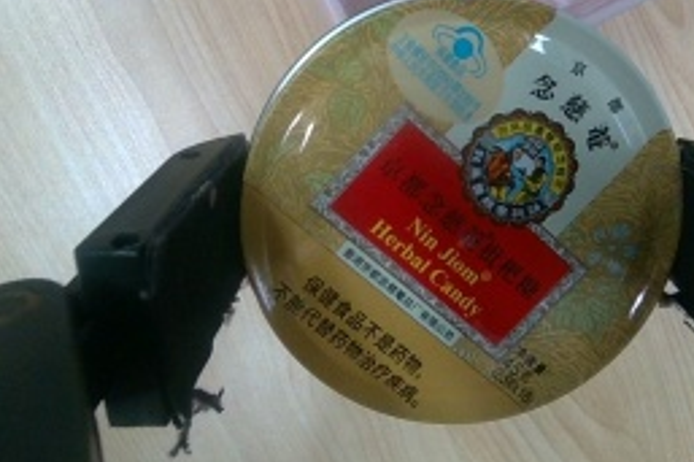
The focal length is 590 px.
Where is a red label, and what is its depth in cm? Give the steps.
Location: (482, 263)
Opposite edges: (370, 163), (532, 309)
Apparent span = sqrt((532 - 370)**2 + (309 - 163)**2) = 218 px
Physical span ~ 3.3 cm
Depth = focal length * physical span / apparent span = 590 * 3.3 / 218 = 8.9 cm
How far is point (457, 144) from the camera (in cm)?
8.3
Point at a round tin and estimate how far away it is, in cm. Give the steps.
Location: (463, 195)
Opposite edges: (244, 205), (679, 205)
Apparent span = 679 - 244 = 435 px
Physical span ~ 6.4 cm
Depth = focal length * physical span / apparent span = 590 * 6.4 / 435 = 8.7 cm
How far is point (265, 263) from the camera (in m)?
0.087
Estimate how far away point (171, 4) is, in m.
0.237
